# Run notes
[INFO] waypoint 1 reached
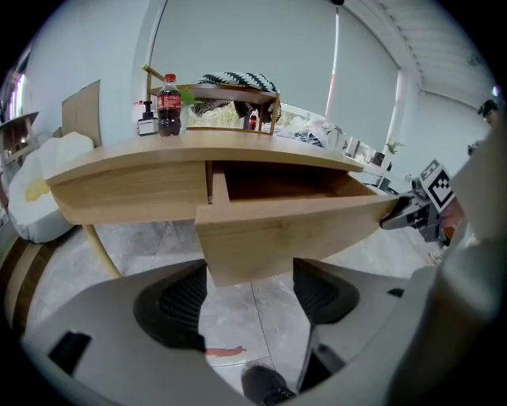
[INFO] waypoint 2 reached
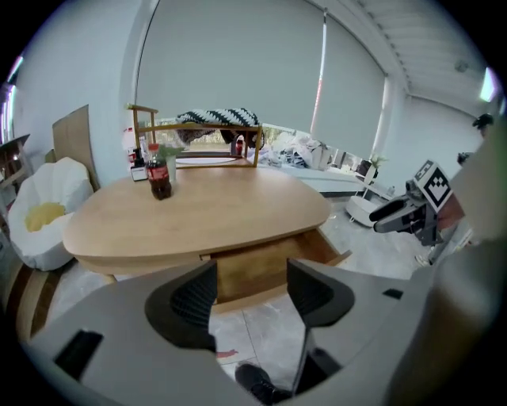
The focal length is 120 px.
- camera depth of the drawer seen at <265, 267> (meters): 0.306
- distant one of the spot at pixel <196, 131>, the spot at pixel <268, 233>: spot at pixel <196, 131>
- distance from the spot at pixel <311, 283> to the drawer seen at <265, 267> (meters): 0.274
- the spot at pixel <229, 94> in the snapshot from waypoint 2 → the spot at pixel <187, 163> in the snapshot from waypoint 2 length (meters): 0.672
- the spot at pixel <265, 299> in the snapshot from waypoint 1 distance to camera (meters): 0.357
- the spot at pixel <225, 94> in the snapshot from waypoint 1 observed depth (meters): 0.510
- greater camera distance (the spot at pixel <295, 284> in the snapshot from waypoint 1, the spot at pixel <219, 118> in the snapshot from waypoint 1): spot at pixel <219, 118> in the snapshot from waypoint 1
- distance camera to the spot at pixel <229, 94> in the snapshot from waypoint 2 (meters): 0.775
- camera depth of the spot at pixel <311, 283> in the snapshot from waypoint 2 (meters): 0.063
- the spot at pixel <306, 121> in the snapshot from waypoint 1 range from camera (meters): 1.113
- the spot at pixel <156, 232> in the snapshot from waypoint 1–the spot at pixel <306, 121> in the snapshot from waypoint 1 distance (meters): 1.613
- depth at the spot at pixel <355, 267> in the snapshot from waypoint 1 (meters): 0.462
